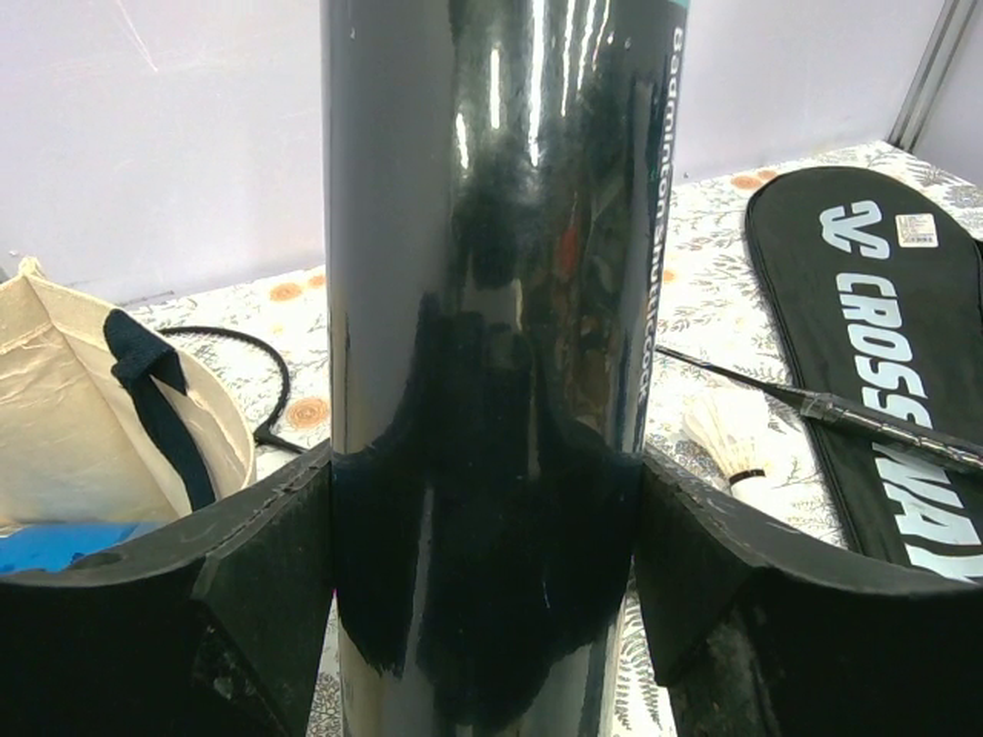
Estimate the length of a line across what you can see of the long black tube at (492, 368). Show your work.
True size ≈ 5.7 cm
Endpoints: (332, 368), (648, 368)
Size in the image = 648 - 332 = 316 px
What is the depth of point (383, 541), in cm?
10.7
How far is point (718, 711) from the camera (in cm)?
8.3
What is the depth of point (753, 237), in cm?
68.5
